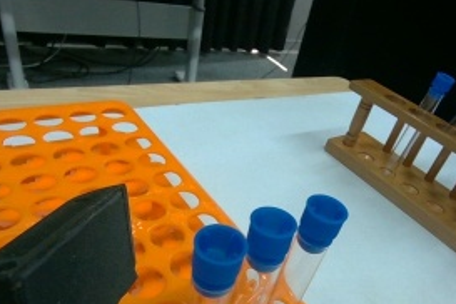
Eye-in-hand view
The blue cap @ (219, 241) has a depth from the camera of 113 millimetres.
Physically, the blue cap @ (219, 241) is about 23 millimetres in length.
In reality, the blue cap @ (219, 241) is 14 millimetres wide.
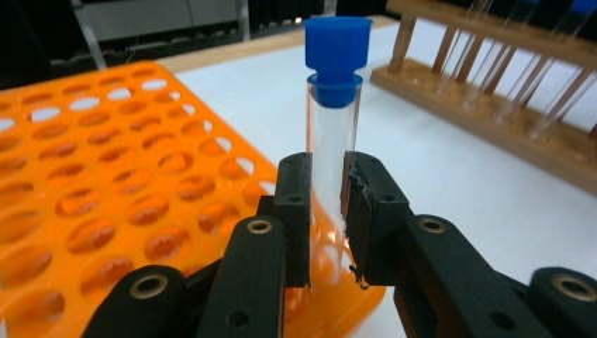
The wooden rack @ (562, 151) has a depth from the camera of 240 millimetres.
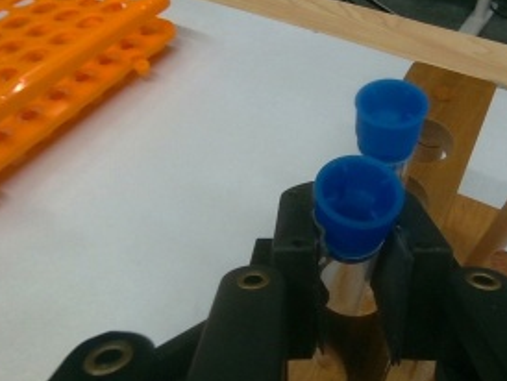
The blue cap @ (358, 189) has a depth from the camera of 83 millimetres.
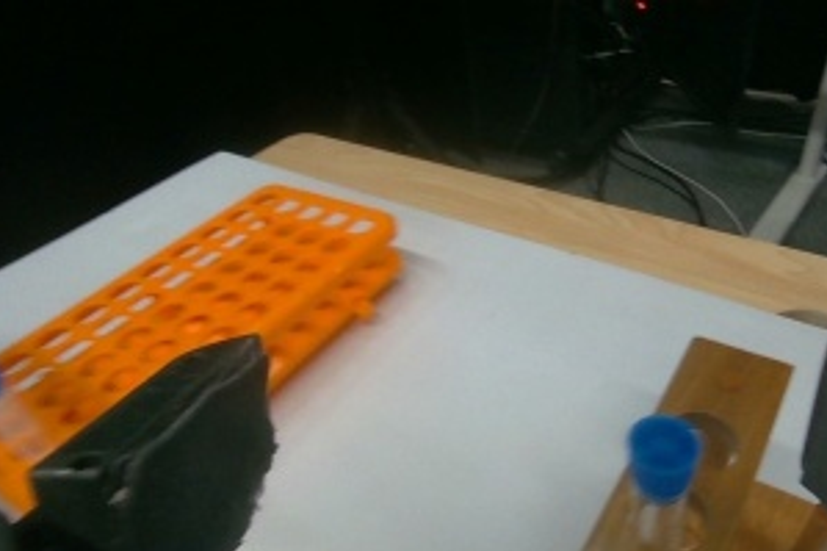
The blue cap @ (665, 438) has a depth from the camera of 141 millimetres.
